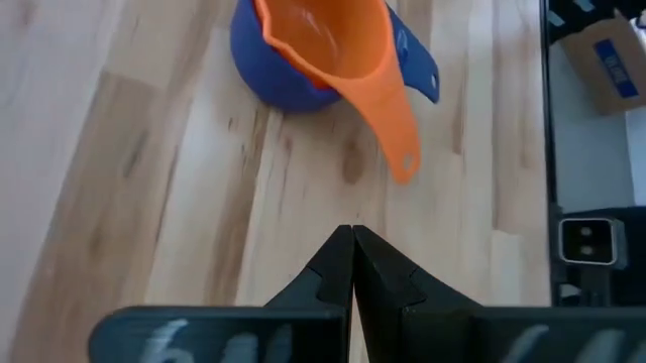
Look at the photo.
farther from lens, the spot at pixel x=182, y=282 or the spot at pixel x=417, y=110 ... the spot at pixel x=417, y=110
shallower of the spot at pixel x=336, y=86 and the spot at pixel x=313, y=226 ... the spot at pixel x=336, y=86
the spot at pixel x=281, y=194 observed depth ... 19.9 cm
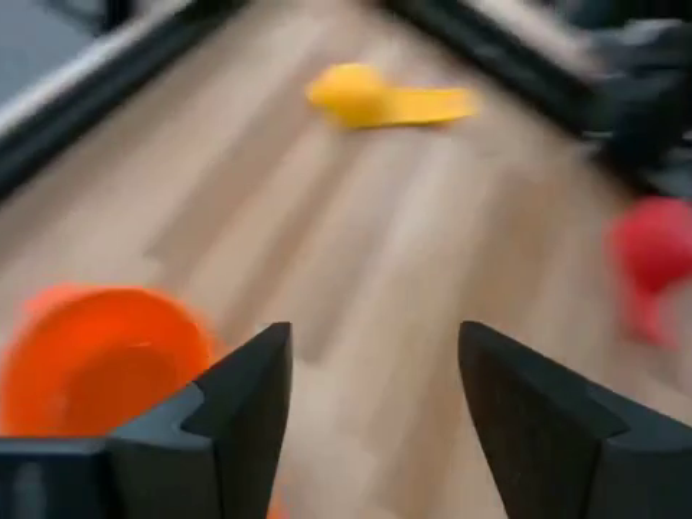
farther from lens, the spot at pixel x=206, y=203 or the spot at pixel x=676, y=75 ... the spot at pixel x=676, y=75
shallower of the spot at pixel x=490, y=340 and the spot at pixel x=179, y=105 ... the spot at pixel x=490, y=340
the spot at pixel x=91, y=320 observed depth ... 18.3 cm
